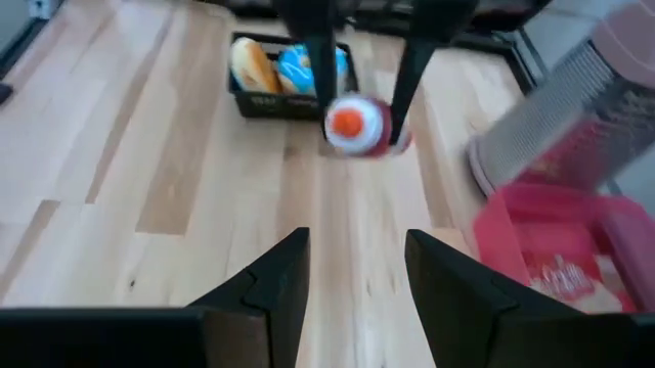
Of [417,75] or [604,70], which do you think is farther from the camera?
[604,70]

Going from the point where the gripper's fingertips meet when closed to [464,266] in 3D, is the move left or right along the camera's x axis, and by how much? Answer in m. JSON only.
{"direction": "right", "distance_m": 0.021}

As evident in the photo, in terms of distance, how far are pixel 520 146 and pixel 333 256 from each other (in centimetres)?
23.8

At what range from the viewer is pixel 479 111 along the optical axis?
1.714 ft

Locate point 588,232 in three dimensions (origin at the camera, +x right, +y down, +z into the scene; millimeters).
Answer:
(335, 60, 420)

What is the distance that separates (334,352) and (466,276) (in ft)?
0.841

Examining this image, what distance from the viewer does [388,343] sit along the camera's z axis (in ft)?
0.997

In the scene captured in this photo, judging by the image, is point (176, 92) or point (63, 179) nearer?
point (63, 179)

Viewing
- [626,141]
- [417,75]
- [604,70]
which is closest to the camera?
[417,75]

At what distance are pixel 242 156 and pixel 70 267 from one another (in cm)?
19.1

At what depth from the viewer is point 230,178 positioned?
0.367 m

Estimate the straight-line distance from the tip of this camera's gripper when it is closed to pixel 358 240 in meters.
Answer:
0.251

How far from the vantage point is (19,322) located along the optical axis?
3.5cm

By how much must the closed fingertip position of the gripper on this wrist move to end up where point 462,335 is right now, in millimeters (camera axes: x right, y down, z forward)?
(18, 13, -40)

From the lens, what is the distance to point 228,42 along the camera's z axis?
0.496 m

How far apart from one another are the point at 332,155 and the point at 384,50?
10.22 inches

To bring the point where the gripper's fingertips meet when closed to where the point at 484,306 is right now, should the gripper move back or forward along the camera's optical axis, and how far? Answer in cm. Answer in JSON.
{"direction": "back", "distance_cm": 4.9}

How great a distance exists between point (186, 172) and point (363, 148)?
25.6cm

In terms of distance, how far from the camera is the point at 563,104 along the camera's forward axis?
318 mm

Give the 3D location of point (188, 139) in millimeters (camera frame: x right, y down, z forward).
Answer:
(-161, -54, 385)

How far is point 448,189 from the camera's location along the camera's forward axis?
420mm

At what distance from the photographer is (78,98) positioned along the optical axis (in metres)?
0.386

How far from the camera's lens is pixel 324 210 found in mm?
369

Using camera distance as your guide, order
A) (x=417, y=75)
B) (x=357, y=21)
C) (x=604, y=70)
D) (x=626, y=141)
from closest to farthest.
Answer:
(x=417, y=75)
(x=604, y=70)
(x=626, y=141)
(x=357, y=21)

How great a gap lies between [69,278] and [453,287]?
0.330m

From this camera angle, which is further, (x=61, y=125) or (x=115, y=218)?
(x=61, y=125)

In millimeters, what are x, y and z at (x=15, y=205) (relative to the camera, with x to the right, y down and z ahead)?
(-289, 19, 305)
